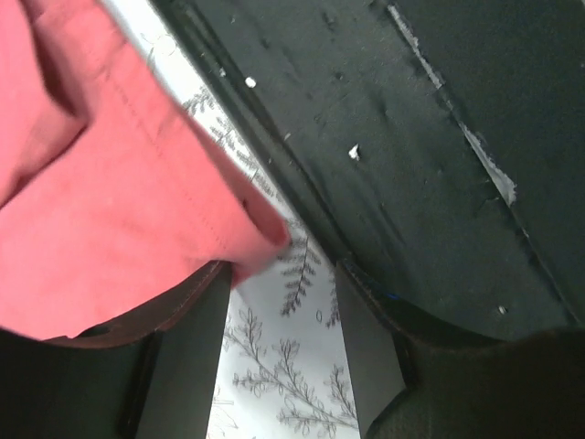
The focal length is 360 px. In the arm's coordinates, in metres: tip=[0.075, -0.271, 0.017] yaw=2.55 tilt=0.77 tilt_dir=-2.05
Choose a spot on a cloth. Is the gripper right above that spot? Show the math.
Cloth: pixel (121, 197)
Spot straight below the gripper: (282, 264)
Offset right in the picture ≈ -0.064 m
Offset up in the picture ≈ 0.029 m
Picture right, in the arm's axes = (cos(yaw), sin(yaw)) = (cos(2.55), sin(2.55)) = (-0.830, 0.558)
Picture up, in the arm's axes = (-sin(yaw), cos(yaw)) = (-0.558, -0.830)
Move = offset right × picture right + offset up × picture up = -0.064 × (-0.830, 0.558) + 0.029 × (-0.558, -0.830) = (0.037, -0.060) m
New position = tip + move = (0.075, -0.271) + (0.037, -0.060) = (0.112, -0.331) m
Length of the move = √(0.037² + (-0.060)²) = 0.070 m
Lined up (within 0.02 m)? 0.070 ≥ 0.02, so no
